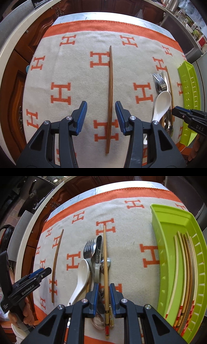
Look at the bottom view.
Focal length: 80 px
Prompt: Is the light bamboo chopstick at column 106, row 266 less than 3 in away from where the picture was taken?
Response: No

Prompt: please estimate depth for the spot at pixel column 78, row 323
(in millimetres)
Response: Approx. 48 mm

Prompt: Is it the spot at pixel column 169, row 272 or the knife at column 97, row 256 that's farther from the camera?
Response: The knife at column 97, row 256

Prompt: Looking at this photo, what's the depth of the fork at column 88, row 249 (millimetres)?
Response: Approx. 154 mm

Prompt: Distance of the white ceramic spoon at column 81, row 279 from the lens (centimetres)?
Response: Approx. 15.1 cm

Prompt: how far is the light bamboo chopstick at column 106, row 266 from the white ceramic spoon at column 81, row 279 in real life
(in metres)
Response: Approx. 0.056 m

